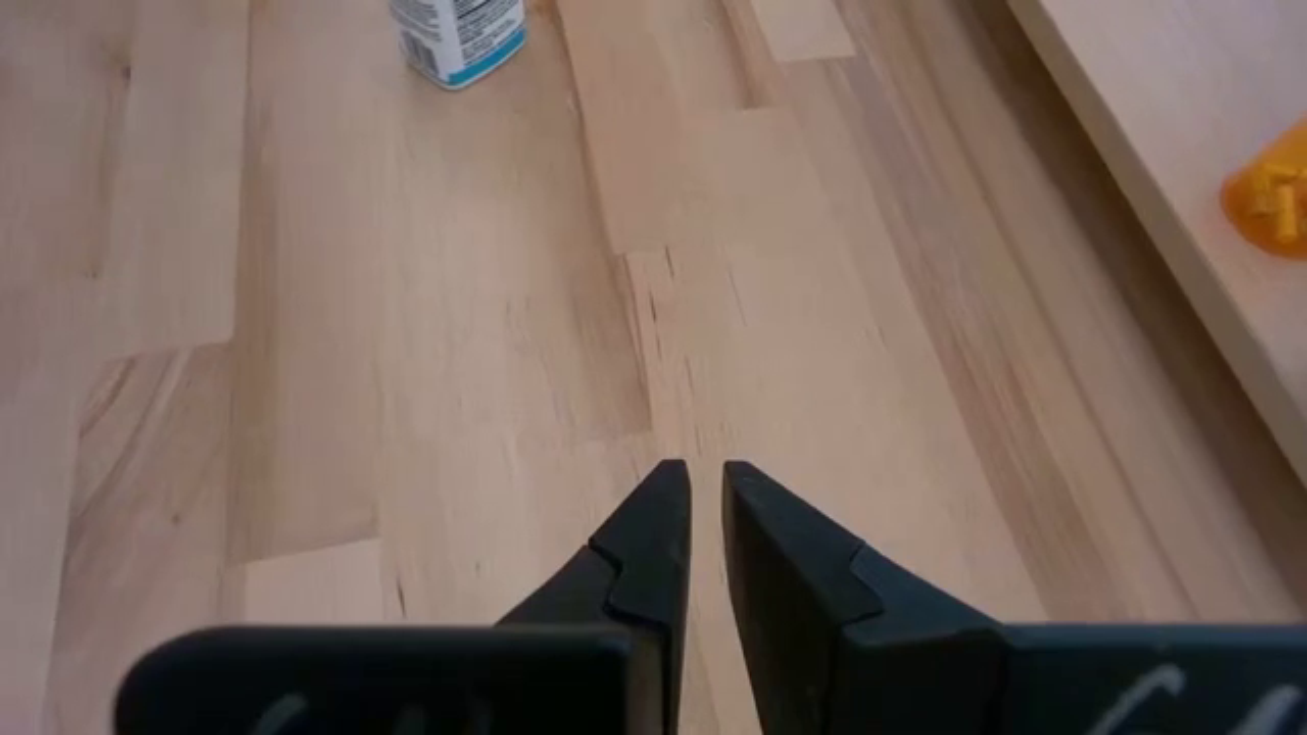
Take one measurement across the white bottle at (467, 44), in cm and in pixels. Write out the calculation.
Physical size ~ 5.1 cm
Edge pixels: (401, 44), (521, 44)
Size in the image = 521 - 401 = 120 px
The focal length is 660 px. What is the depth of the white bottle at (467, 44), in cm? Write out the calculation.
Distance from the camera = focal length * physical size / size in the image = 660 * 5.1 / 120 = 28.0 cm
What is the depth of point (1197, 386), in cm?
25.2
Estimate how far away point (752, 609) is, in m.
0.090
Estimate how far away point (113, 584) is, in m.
0.197
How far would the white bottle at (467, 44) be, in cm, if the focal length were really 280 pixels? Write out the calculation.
Distance from the camera = focal length * physical size / size in the image = 280 * 5.1 / 120 = 11.9 cm
